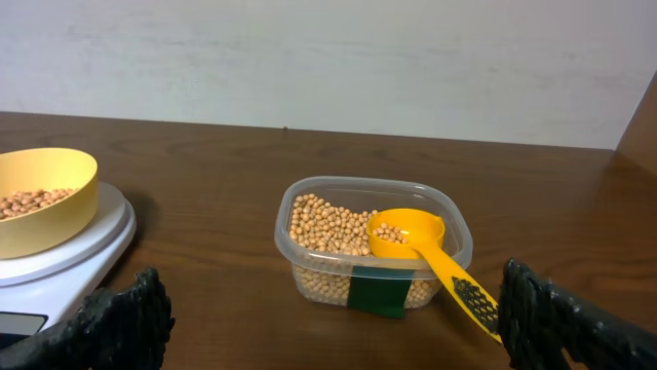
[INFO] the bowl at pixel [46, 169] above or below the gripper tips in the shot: above
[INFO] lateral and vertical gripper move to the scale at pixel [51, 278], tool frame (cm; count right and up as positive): (-22.1, -10.9)
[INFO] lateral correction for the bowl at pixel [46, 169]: left
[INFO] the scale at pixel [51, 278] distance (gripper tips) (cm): 28.2
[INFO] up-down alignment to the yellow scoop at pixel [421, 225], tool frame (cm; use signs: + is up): -8.7
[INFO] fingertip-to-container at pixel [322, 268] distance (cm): 14.9
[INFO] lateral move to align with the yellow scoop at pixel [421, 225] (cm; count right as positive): 8.5
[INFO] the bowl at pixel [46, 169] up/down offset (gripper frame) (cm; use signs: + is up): -4.9
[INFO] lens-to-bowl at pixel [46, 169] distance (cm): 31.8
